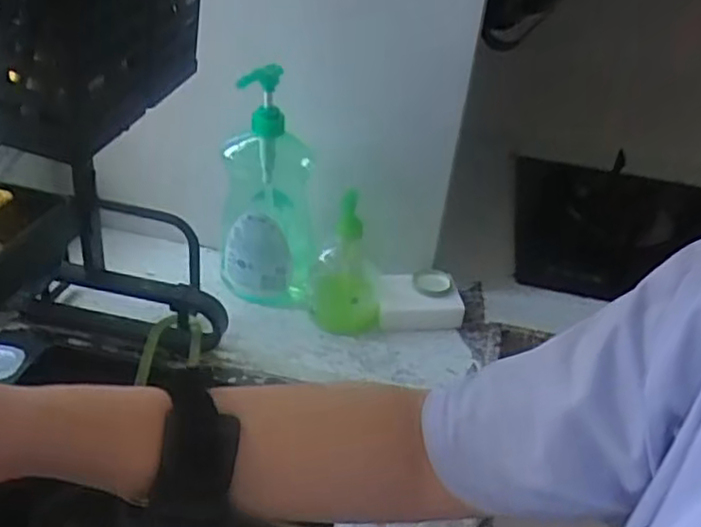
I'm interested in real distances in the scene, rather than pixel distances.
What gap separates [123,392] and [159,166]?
1.840 feet

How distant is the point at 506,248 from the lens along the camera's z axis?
63.85 inches

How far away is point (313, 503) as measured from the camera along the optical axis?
1.153 feet

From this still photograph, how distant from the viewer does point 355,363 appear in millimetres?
754

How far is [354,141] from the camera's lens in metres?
0.728

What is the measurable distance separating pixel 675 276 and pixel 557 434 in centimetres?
8.4

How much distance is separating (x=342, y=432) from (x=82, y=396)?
131mm

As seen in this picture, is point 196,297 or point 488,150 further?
point 488,150

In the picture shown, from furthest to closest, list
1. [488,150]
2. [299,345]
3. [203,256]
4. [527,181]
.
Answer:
[488,150]
[527,181]
[203,256]
[299,345]

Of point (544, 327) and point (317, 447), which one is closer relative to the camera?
point (317, 447)

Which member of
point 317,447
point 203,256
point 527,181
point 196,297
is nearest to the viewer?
point 317,447

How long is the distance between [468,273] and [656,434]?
1339 millimetres

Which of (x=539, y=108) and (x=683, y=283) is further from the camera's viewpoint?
(x=539, y=108)

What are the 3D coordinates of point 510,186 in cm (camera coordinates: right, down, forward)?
(35.9, -17.3, 151.2)

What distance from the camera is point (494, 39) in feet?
2.882

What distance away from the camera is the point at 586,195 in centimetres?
113.7

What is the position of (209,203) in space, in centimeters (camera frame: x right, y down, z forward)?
(-20.2, -8.6, 96.2)

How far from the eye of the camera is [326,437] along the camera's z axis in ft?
1.154

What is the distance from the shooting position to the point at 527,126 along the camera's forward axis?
55.03 inches

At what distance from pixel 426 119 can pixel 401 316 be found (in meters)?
0.229

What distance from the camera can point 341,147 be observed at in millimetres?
737

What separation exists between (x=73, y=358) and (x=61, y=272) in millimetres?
96

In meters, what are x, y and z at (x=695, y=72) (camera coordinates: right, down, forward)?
(0.571, -0.317, 1.119)
